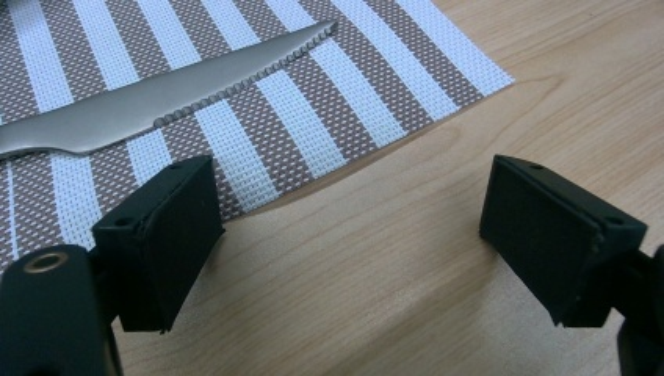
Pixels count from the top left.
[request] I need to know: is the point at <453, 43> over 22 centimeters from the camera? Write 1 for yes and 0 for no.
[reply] 0
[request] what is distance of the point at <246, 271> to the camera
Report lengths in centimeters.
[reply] 9.5
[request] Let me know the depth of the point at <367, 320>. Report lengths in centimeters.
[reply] 9.1
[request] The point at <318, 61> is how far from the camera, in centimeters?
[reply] 12.5
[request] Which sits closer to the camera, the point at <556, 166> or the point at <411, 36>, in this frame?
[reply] point at <556, 166>
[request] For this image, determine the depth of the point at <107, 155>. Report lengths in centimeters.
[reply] 10.8
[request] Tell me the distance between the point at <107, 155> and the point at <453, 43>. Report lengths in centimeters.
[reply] 13.0
